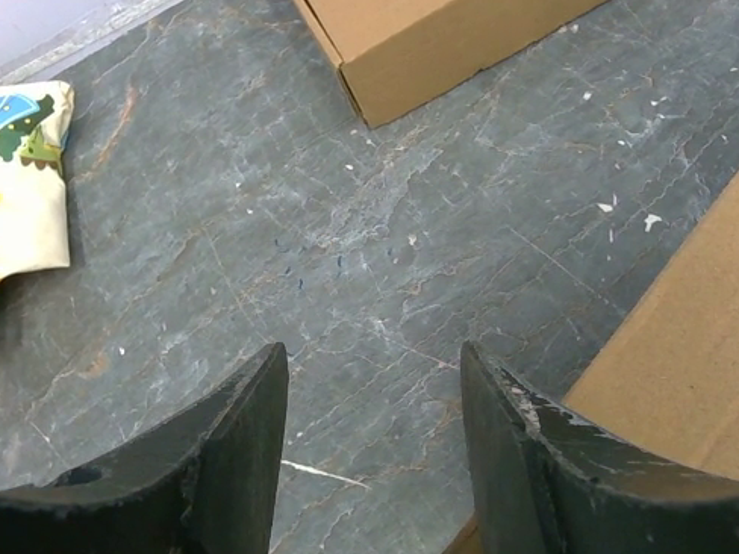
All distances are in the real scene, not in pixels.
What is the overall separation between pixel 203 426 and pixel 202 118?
379 millimetres

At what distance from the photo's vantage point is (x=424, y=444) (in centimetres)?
31.1

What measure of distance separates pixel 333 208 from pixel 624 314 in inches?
7.17

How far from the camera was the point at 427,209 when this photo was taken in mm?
357

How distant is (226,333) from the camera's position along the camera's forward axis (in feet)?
1.204

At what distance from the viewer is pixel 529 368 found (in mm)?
310

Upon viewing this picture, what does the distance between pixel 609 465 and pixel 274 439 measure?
75 mm

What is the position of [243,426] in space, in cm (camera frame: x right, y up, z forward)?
(-2.1, -2.5, 10.0)

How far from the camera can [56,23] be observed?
47.2 cm

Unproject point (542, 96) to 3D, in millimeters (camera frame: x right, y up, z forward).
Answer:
(107, 111, 362)

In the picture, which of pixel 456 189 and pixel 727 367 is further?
pixel 456 189

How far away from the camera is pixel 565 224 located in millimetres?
331

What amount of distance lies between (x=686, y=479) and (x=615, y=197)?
28.8cm

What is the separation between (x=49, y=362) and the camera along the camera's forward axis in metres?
0.397

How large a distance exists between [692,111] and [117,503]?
364mm

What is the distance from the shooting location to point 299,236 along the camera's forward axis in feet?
1.233

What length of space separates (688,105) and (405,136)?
0.546 ft

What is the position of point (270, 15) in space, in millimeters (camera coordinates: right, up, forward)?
(-75, 199, 449)

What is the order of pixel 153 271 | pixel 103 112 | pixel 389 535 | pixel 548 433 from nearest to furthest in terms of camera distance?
pixel 548 433
pixel 389 535
pixel 153 271
pixel 103 112

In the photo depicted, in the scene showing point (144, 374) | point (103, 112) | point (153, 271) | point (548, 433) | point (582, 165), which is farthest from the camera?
point (103, 112)

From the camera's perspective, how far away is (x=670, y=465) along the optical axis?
0.074 m

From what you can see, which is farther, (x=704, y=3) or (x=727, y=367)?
(x=704, y=3)
